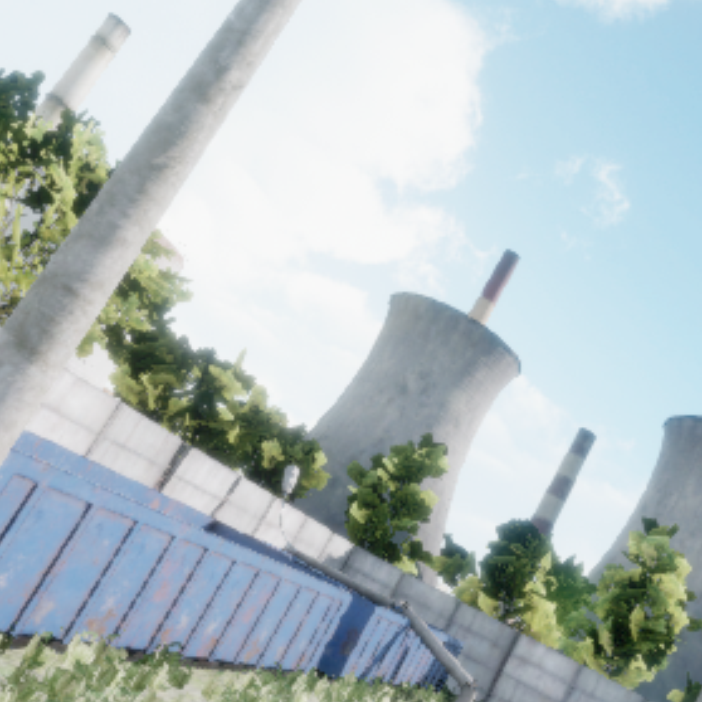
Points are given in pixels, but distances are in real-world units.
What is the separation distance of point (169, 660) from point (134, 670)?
1.98 m

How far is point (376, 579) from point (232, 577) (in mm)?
22287

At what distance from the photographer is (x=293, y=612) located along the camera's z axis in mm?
16829

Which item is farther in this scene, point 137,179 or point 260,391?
point 260,391

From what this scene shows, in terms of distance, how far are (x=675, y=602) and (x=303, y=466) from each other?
17383mm

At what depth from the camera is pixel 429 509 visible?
3861 cm

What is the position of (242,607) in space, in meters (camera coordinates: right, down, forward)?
(-1.90, 4.81, 14.88)

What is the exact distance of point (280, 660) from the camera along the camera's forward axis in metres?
17.1

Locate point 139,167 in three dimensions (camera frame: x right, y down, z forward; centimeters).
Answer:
(-132, -116, 579)

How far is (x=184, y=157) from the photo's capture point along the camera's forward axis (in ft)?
19.4

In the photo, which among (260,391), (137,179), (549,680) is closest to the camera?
(137,179)

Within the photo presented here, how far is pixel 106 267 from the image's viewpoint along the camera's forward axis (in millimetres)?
5670

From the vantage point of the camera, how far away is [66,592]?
11.0 metres

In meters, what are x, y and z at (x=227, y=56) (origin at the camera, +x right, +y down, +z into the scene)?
(-0.77, -1.97, 6.03)

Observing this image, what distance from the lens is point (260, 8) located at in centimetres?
614

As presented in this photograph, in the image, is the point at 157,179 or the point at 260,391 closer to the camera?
the point at 157,179

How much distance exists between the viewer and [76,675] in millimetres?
9508

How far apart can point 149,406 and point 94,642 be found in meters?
14.5

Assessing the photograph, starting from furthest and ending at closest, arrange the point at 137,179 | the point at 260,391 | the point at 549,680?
the point at 549,680
the point at 260,391
the point at 137,179

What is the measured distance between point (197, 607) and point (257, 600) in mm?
1890

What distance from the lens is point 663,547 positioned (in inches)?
1321

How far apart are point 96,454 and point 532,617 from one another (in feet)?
81.7
